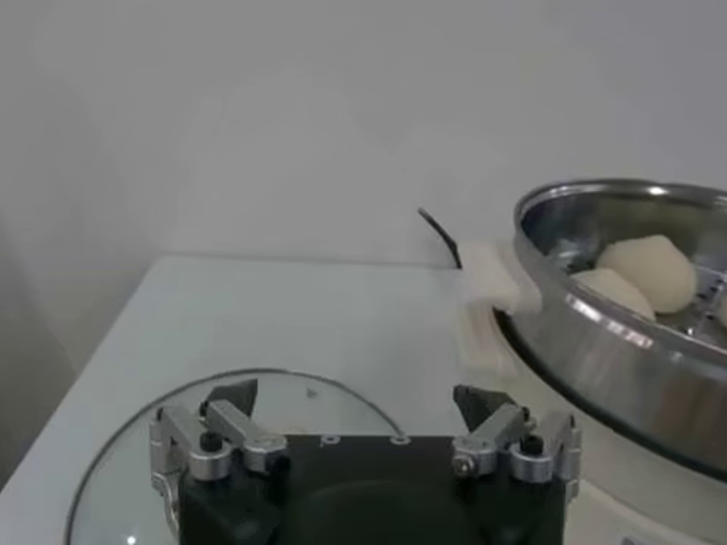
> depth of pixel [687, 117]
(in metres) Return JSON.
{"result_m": 0.645}
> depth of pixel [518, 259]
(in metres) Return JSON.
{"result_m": 0.353}
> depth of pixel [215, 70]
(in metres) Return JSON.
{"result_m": 0.581}
